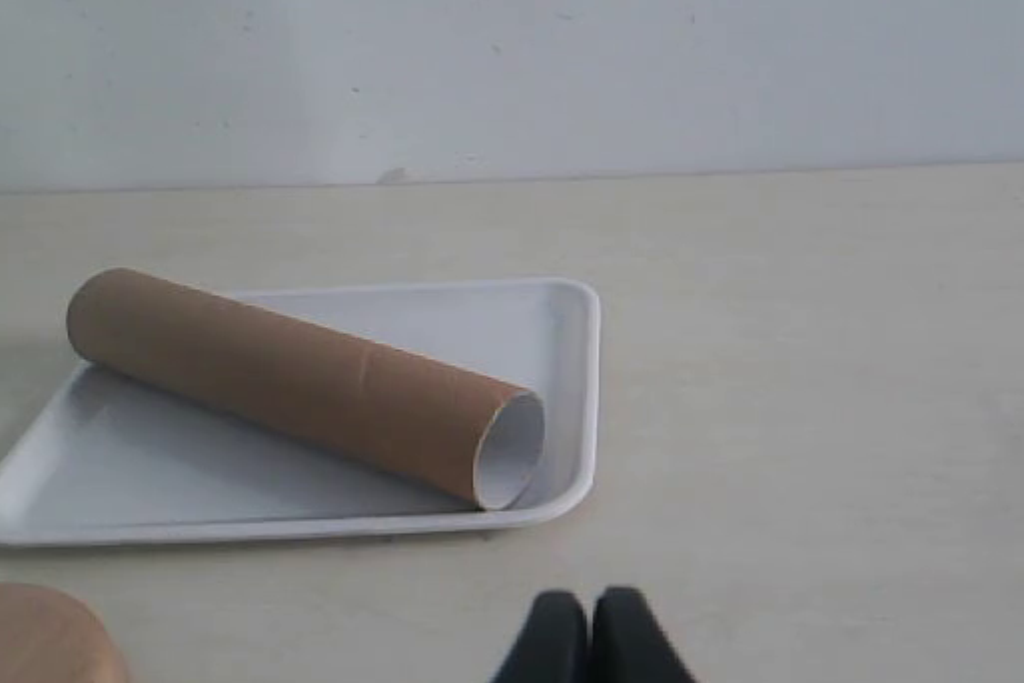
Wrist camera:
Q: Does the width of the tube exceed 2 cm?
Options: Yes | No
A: Yes
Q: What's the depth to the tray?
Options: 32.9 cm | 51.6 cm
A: 51.6 cm
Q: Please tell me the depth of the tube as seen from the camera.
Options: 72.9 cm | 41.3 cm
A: 41.3 cm
